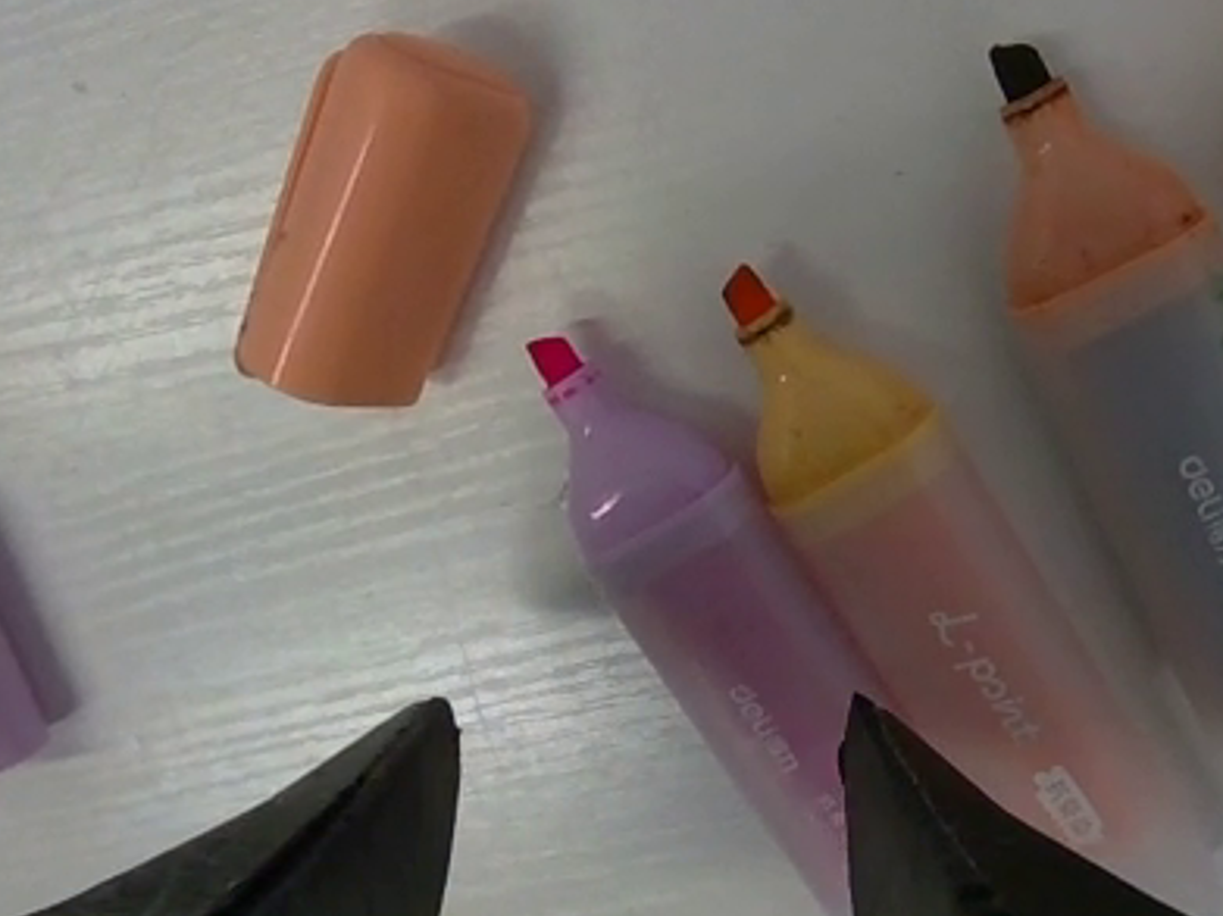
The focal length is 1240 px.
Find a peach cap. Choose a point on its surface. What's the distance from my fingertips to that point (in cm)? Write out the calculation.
Where the fingertips would meet: pixel (644, 735), depth: about 14.9 cm
Peach cap: pixel (417, 132), depth: about 12.7 cm
Forward = object depth - fingertip depth = 12.7 - 14.9 = -2.2 cm
Right of the fingertips: about -2.3 cm
Down from the fingertips: about -6.5 cm
Straight-line distance = sqrt(forward^2 + right^2 + down^2) = sqrt((-2.2)^2 + (-2.3)^2 + (-6.5)^2) = 7.2 cm
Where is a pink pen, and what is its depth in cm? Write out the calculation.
Position in the image: (680, 542)
Opposite edges: (649, 655), (792, 560)
Span in pixels = sqrt((792 - 649)^2 + (655 - 560)^2) = 172 px
Physical span: about 2.2 cm
Distance = focal length * physical span / span in pixels = 1240 * 2.2 / 172 = 15.9 cm
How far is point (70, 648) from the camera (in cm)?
17.9
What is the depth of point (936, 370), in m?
0.15
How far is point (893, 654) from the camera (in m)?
0.15
